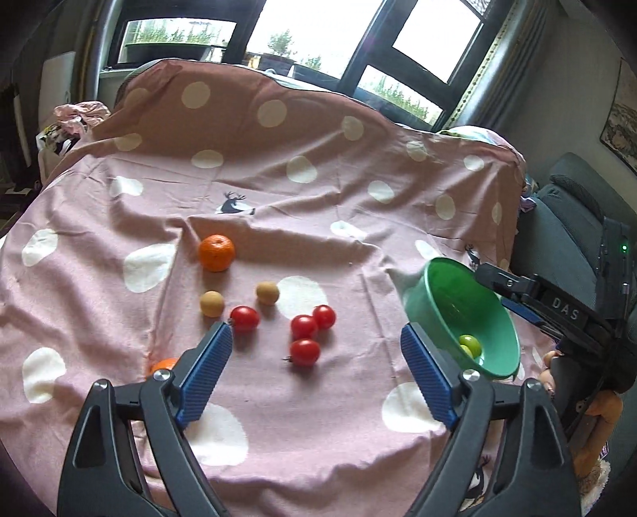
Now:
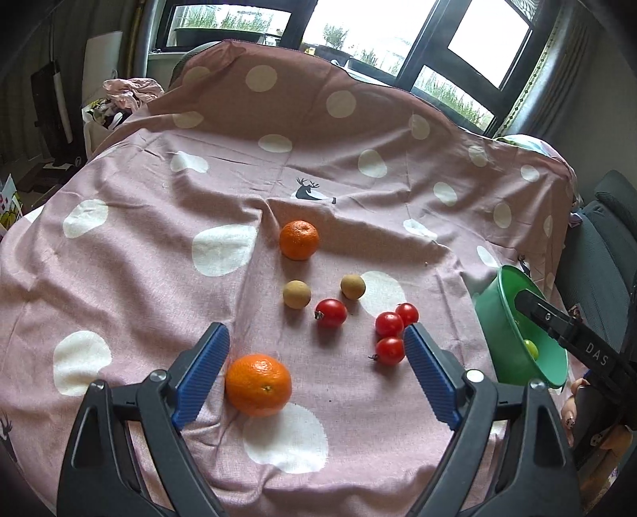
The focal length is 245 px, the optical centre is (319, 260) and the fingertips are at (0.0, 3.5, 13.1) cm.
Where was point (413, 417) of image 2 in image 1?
[336, 416]
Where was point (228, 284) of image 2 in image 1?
[148, 298]
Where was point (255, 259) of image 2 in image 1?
[176, 274]
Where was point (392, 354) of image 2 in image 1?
[305, 355]
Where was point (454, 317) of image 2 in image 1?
[379, 315]
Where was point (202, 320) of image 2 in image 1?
[129, 331]
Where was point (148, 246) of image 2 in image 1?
[89, 269]
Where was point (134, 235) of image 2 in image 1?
[78, 260]
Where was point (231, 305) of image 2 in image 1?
[150, 317]
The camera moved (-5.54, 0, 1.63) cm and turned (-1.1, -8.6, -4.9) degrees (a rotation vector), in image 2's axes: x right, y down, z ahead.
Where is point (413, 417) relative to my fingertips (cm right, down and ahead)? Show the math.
Match in image 1: (336, 416)
Lens distortion: too large to triangulate
Depth ≈ 18.4 cm
Right of the camera ≈ 8.9 cm
Down from the camera ≈ 14.9 cm
Offset = (right, down, depth) − fingertips = (8.9, 14.9, 18.4) − (0.0, 3.5, 13.1) = (8.9, 11.4, 5.3) cm
Is that point where the fingertips would close? no
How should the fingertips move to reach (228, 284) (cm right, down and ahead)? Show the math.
Match in image 1: (148, 298)
Lens distortion: too large to triangulate
Depth ≈ 18.9 cm
Right of the camera ≈ -7.4 cm
Down from the camera ≈ 1.9 cm
Offset = (right, down, depth) − fingertips = (-7.4, 1.9, 18.9) − (0.0, 3.5, 13.1) = (-7.4, -1.6, 5.8) cm
Is that point where the fingertips would close? no
